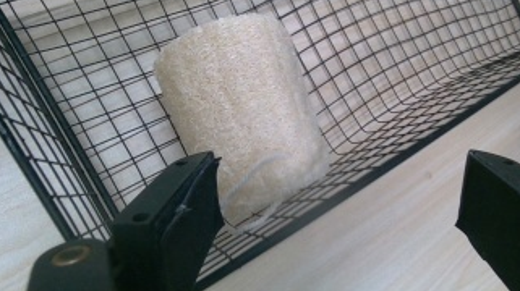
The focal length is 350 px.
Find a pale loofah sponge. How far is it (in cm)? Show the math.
Location: (225, 68)
Opposite edges: (208, 24), (279, 201)
Size in pixels = √((279 - 208)² + (201 - 24)²) = 191 px
Real size ≈ 7.6 cm
Distance from the camera = focal length · real size / size in pixels = 350 · 7.6 / 191 = 13.9 cm
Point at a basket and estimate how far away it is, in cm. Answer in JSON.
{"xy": [423, 33], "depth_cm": 26.5}
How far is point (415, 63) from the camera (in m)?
0.26
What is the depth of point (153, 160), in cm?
18.3
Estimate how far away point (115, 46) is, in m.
0.18
